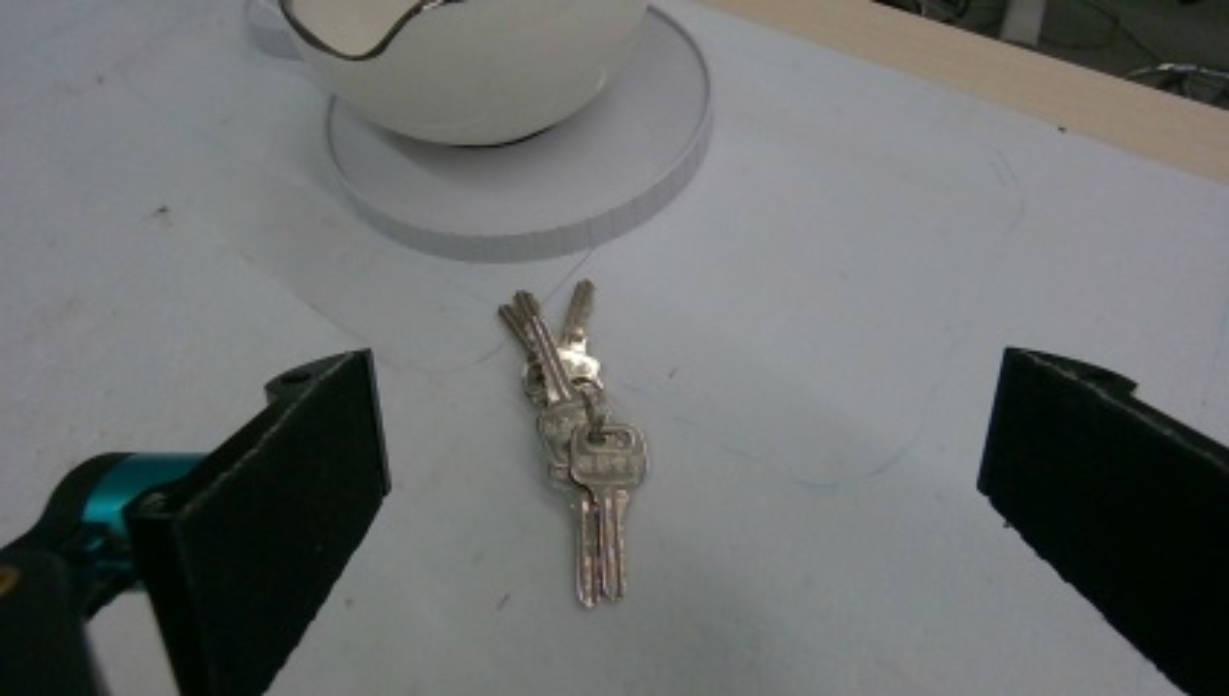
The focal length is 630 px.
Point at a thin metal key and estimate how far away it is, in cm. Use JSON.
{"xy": [613, 448], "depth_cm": 19.5}
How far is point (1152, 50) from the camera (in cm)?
128.2
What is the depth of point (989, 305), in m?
0.22
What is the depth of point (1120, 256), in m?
0.23
